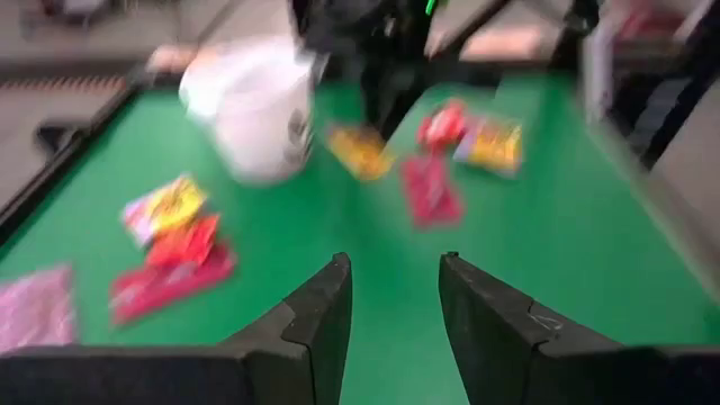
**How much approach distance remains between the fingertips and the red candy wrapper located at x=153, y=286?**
0.203 meters from the fingertips.

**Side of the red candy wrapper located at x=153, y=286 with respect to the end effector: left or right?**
My answer: left.

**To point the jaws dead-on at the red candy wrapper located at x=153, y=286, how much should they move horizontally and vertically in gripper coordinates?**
It's 0.212 meters to the left and 0.135 meters down in the gripper's frame.

